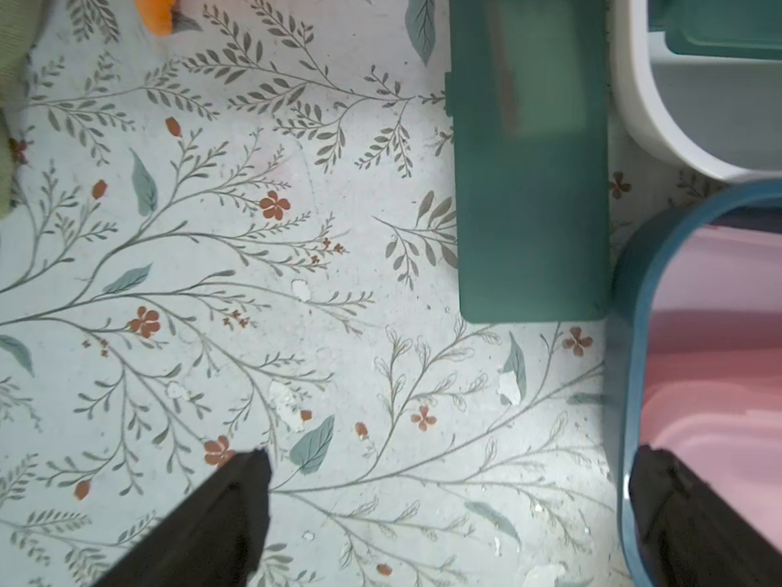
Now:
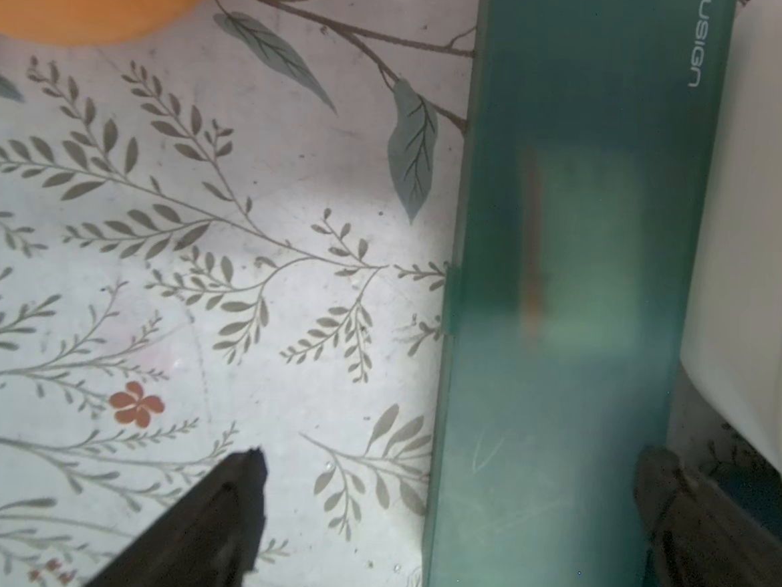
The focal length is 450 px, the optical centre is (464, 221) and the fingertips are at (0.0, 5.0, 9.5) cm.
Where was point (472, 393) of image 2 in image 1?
[472, 176]
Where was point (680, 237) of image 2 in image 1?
[596, 28]
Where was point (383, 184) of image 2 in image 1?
[405, 43]
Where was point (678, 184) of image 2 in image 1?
out of view
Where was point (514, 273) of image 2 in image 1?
[492, 88]
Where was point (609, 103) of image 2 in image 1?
out of view
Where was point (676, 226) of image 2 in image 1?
[592, 21]
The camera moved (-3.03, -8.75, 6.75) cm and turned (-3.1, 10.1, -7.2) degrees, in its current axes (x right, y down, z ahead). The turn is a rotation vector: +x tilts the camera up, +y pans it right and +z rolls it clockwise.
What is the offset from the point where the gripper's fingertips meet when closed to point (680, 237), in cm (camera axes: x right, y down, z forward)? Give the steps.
In image 1: (596, 28)
Lens distortion: small, but non-square pixels can throw off triangulation
Estimated depth ≈ 13.1 cm
Right of the camera = (x − centre x) × depth ÷ focal length = (680 − 464) × 13.1 ÷ 450 = 6.3 cm
Down from the camera = (y − centre y) × depth ÷ focal length = (237 − 221) × 13.1 ÷ 450 = 0.5 cm
Offset = (right, down, depth) − fingertips = (6.3, 0.5, 13.1) − (0.0, 5.0, 9.5) = (6.3, -4.5, 3.6) cm
If I closed now, would that point be between the fingertips? no
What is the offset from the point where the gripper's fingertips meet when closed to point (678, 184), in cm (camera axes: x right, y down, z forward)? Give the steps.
In image 1: out of view, so can't triangulate
Estimated depth ≈ 12.9 cm
Right of the camera = (x − centre x) × depth ÷ focal length = (678 − 464) × 12.9 ÷ 450 = 6.1 cm
Down from the camera = (y − centre y) × depth ÷ focal length = (184 − 221) × 12.9 ÷ 450 = -1.1 cm
Offset = (right, down, depth) − fingertips = (6.1, -1.1, 12.9) − (0.0, 5.0, 9.5) = (6.1, -6.1, 3.4) cm
If I closed now, would that point be between the fingertips? no
